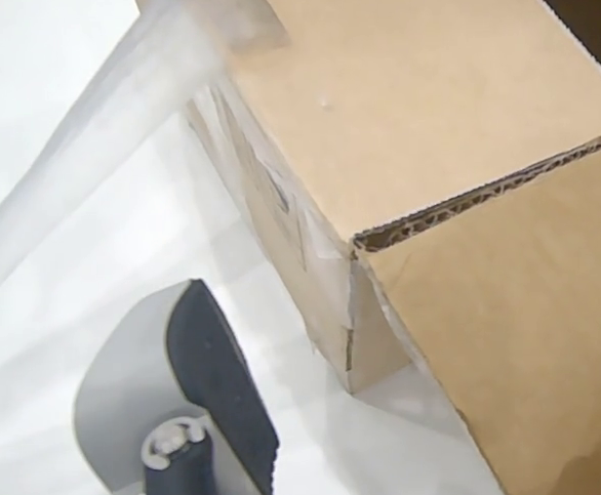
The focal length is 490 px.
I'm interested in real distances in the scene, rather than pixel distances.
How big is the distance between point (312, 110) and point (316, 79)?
0.01m

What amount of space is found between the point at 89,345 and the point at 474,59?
240 millimetres

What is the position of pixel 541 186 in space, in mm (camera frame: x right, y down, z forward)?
(63, -17, 123)

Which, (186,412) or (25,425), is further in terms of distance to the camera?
(25,425)

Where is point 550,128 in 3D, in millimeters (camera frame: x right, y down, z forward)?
(70, -35, 131)

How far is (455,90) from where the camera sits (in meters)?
0.14

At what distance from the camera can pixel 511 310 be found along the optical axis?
0.11 m

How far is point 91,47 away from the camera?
389 millimetres

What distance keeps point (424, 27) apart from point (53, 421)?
9.81 inches

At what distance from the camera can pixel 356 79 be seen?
14.3cm

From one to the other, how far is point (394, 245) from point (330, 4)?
83 millimetres

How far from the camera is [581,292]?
11.1cm

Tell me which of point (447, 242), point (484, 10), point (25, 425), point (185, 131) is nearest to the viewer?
point (447, 242)

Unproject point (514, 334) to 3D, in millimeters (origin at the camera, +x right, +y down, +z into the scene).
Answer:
(50, 21, 109)

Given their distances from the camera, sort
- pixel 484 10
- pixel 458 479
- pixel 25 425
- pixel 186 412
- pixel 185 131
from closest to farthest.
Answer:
pixel 186 412
pixel 484 10
pixel 458 479
pixel 25 425
pixel 185 131

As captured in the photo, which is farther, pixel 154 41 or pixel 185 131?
pixel 185 131

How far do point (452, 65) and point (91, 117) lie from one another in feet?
0.36

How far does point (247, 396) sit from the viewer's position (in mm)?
115

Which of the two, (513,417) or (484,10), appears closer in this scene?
(513,417)

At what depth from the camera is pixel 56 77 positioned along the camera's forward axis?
0.38 meters

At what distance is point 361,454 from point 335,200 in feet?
0.56

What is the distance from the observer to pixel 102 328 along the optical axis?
0.29 m

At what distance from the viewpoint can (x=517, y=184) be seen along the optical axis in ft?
0.40
